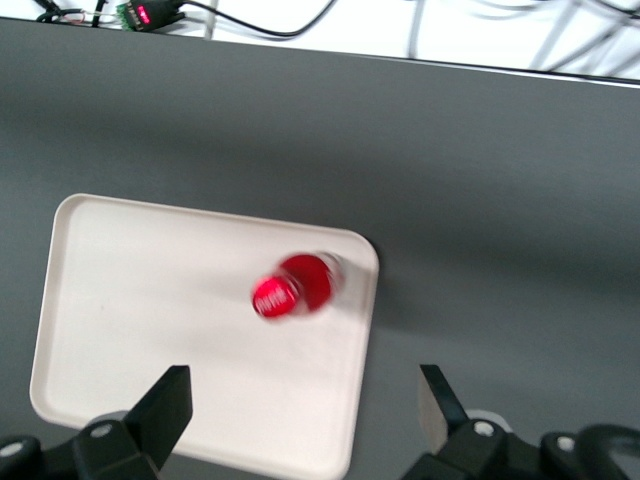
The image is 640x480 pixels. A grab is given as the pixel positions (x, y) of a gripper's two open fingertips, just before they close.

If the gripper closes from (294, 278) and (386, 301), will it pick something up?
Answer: No

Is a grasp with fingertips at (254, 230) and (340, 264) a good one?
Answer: No

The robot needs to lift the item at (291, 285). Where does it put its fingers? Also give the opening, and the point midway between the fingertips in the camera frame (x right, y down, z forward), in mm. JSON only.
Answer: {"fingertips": [[280, 255], [310, 326]], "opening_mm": 55, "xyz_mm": [-21, 36, 280]}

